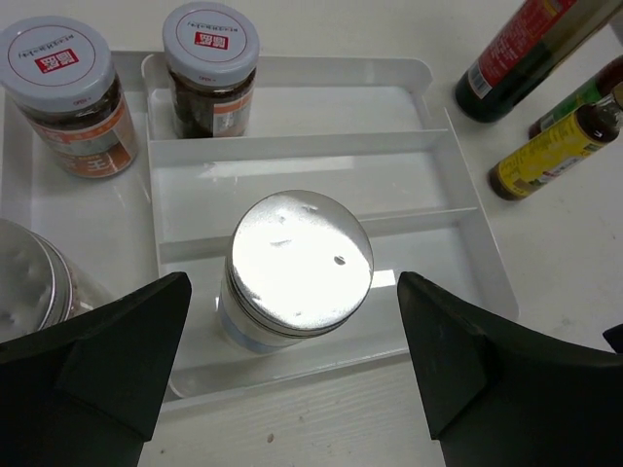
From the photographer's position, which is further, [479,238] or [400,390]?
[479,238]

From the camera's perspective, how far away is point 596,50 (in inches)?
19.82

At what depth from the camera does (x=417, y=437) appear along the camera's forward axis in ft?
0.93

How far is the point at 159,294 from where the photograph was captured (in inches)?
4.81

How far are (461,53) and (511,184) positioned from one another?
7.23 inches

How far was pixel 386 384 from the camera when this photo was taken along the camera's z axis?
0.29m

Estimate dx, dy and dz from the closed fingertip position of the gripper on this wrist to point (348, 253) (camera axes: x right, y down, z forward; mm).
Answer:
(22, -11, 3)

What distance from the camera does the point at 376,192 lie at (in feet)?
1.13

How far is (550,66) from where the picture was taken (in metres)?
0.34

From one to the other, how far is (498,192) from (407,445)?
0.25 metres

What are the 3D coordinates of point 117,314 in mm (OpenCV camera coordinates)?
(-49, 20, 99)

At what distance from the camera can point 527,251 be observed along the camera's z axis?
363 mm

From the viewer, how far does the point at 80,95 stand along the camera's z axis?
214 millimetres

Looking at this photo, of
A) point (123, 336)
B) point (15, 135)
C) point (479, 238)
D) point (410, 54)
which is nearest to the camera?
point (123, 336)

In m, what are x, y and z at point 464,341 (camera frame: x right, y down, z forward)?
(0.037, 0.024, 0.088)

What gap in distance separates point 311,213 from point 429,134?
24.4 centimetres

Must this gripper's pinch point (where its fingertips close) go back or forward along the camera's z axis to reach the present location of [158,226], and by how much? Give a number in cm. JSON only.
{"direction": "forward", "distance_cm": 12.3}

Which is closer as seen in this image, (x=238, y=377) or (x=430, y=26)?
(x=238, y=377)

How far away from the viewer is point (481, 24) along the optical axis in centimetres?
46.8

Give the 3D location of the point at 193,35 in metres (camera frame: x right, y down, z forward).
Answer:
(-0.070, -0.129, 0.239)

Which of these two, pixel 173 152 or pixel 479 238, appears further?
pixel 479 238

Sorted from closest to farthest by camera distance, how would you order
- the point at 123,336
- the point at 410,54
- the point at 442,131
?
the point at 123,336, the point at 442,131, the point at 410,54

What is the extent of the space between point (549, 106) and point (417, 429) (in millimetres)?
397

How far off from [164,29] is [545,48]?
0.31 m

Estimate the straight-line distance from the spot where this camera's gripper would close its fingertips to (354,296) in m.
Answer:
0.03

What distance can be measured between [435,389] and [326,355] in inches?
7.26

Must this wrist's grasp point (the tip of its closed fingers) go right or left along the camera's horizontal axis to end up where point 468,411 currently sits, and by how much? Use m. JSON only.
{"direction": "right", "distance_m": 0.043}
